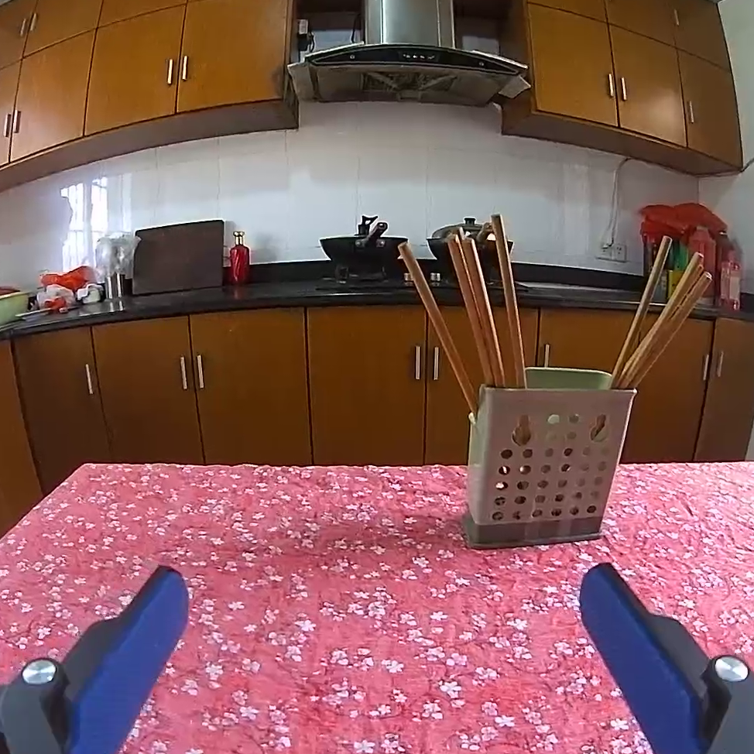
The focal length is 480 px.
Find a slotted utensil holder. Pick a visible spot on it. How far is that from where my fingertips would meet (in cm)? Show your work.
Where the fingertips would meet: at (385, 564), depth ≈ 13.1 cm
Slotted utensil holder: at (544, 442), depth ≈ 36.0 cm
Ahead = object depth - fingertip depth = 36.0 - 13.1 = 22.9 cm
Right of the fingertips ≈ 12.4 cm
Down from the fingertips ≈ -3.3 cm
Total distance = √(ahead² + right² + down²) = √(22.9² + 12.4² + (-3.3)²) = 26.2 cm
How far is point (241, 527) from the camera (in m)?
0.419
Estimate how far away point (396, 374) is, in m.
1.507
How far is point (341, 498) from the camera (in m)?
0.474
